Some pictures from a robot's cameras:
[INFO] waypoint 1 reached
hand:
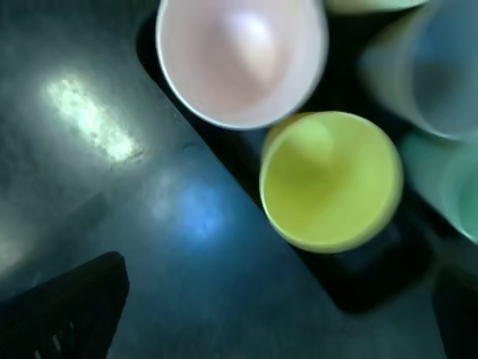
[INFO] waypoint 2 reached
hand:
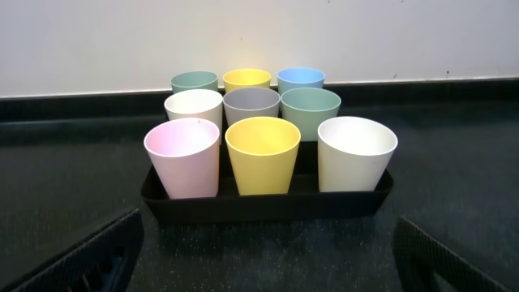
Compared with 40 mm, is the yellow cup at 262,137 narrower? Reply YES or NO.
NO.
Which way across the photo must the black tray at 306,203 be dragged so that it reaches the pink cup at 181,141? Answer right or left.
Left.
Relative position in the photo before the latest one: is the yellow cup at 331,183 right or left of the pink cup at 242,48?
Right.
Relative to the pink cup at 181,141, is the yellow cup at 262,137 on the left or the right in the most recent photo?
Right.
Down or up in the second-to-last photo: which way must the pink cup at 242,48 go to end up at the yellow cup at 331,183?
Down.
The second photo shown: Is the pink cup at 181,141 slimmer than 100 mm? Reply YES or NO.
YES.
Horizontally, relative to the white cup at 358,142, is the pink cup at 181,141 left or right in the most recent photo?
Left.
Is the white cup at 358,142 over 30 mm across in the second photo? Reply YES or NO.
YES.
